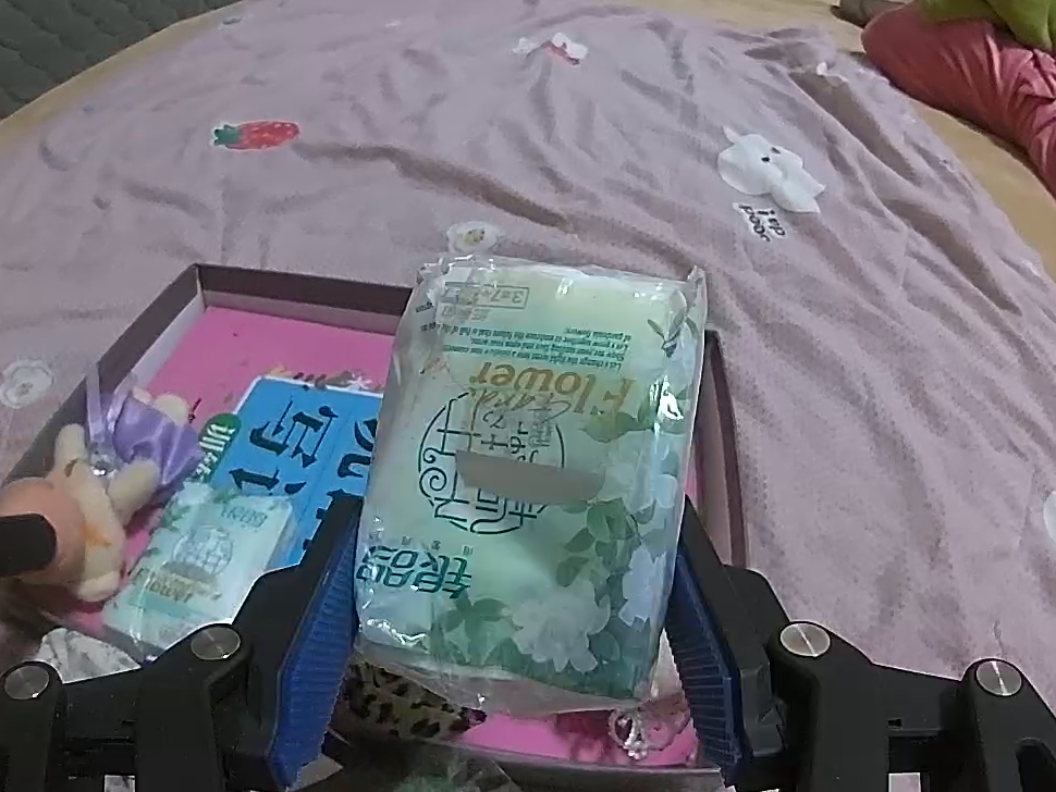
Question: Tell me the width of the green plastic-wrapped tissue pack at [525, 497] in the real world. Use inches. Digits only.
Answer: 2.0

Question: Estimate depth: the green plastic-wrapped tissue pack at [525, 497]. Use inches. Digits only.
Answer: 4.0

